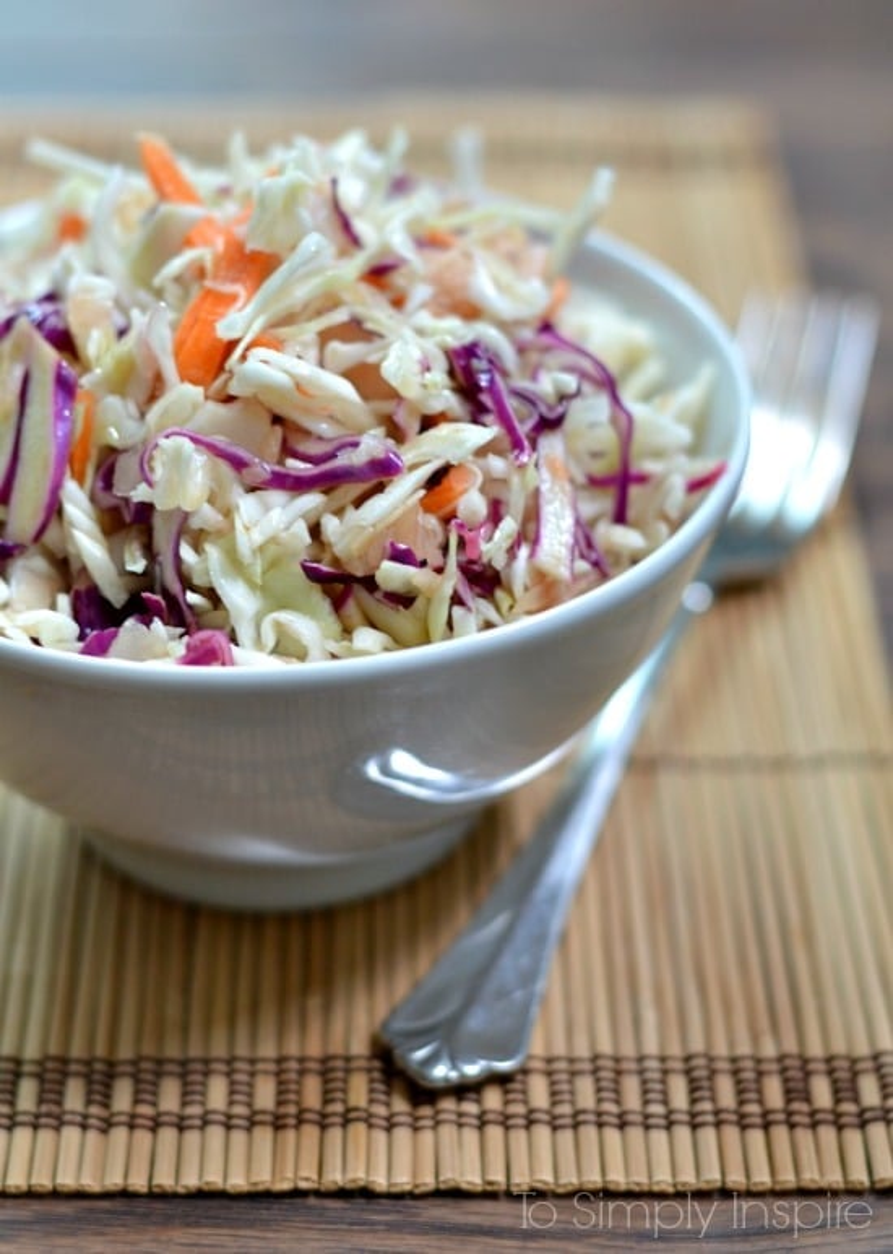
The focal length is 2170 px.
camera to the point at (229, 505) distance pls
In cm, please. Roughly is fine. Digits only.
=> 29
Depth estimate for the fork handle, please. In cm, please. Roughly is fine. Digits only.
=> 32
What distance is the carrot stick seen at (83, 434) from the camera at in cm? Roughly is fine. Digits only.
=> 30
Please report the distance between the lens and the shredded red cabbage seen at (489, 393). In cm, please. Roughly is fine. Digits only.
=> 31
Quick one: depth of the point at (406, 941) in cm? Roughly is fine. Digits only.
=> 33
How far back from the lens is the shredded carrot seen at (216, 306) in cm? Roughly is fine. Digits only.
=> 30
